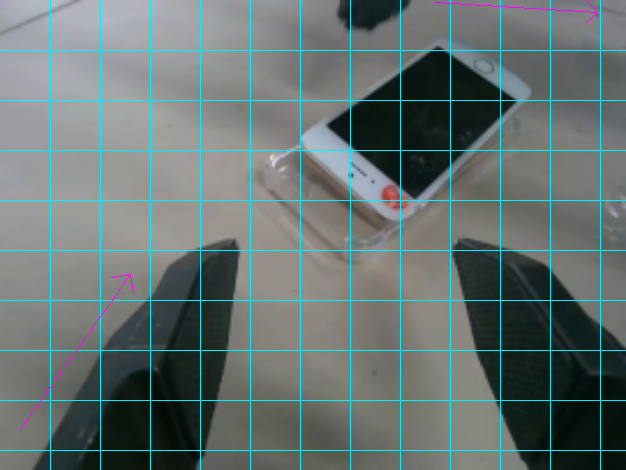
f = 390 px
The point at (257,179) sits 0.157 m from the camera.
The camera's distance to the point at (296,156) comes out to 0.166 m.
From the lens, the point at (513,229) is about 0.152 m away.
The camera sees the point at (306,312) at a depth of 0.125 m.
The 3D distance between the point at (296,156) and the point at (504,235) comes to 0.090 m.
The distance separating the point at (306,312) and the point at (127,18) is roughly 0.195 m.
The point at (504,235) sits 0.150 m from the camera.
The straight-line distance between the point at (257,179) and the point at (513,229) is 0.104 m.
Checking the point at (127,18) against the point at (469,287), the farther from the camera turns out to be the point at (127,18).
